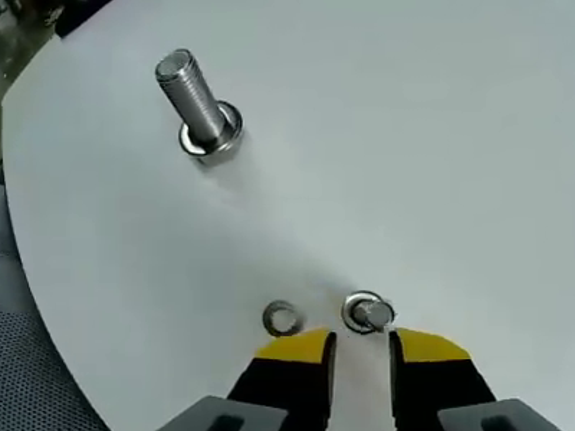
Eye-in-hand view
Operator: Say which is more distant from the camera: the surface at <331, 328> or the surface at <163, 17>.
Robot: Of the pair the surface at <331, 328> and the surface at <163, 17>, the one farther out is the surface at <163, 17>.
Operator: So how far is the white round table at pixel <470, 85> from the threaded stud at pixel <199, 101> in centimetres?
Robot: The distance from the white round table at pixel <470, 85> to the threaded stud at pixel <199, 101> is 17.0 cm.
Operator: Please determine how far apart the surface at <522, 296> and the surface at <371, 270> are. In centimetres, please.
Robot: The surface at <522, 296> and the surface at <371, 270> are 8.5 cm apart.
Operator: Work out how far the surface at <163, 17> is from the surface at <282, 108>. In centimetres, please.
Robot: Going straight from the surface at <163, 17> to the surface at <282, 108> covers 18.9 cm.
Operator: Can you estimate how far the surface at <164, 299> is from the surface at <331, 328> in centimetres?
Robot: The distance of the surface at <331, 328> from the surface at <164, 299> is about 8.8 cm.
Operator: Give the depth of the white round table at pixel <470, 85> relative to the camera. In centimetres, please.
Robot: The estimated depth of the white round table at pixel <470, 85> from the camera is 16.3 cm.
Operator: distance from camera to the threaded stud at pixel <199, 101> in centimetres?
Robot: Seen from the camera, the threaded stud at pixel <199, 101> lies at a depth of 12.4 cm.
